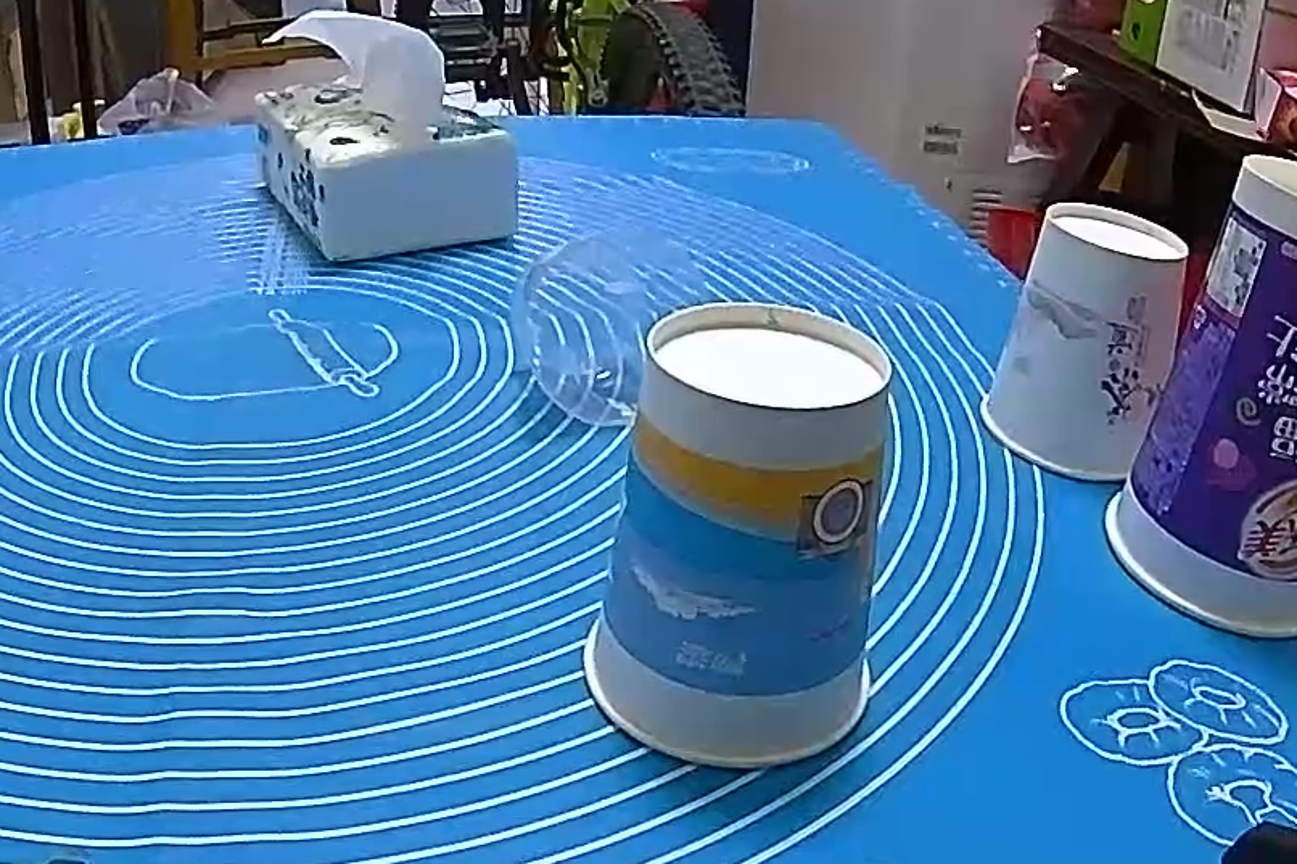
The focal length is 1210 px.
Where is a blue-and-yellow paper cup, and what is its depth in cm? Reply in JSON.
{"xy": [737, 549], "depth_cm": 23.6}
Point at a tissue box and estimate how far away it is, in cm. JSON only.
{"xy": [385, 179], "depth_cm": 48.3}
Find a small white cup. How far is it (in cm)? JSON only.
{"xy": [1088, 341], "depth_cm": 34.5}
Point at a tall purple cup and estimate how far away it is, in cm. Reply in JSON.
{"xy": [1260, 403], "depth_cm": 27.2}
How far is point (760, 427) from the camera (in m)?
0.223
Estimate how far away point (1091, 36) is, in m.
1.125
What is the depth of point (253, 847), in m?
0.244
